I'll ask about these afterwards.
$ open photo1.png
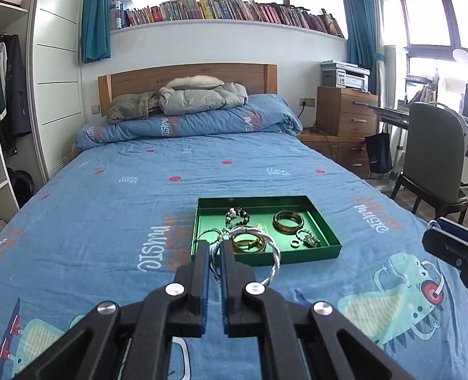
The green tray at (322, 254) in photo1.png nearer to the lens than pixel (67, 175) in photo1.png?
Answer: Yes
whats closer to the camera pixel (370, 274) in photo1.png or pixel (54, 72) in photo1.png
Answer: pixel (370, 274) in photo1.png
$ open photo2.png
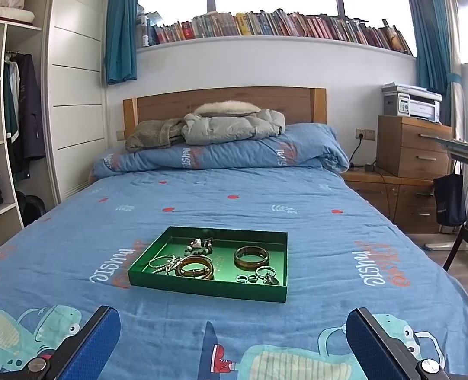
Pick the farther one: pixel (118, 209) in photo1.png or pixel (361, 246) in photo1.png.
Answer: pixel (118, 209) in photo1.png
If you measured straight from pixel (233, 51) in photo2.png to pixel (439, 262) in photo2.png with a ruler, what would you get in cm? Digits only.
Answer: 208.9
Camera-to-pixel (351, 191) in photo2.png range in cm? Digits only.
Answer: 115.1
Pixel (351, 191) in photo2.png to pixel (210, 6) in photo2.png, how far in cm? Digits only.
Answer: 192.5
